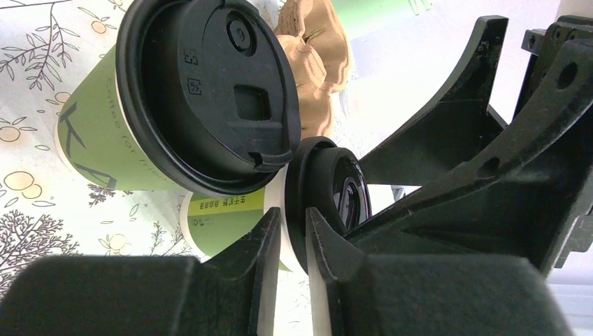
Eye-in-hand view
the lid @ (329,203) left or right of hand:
right
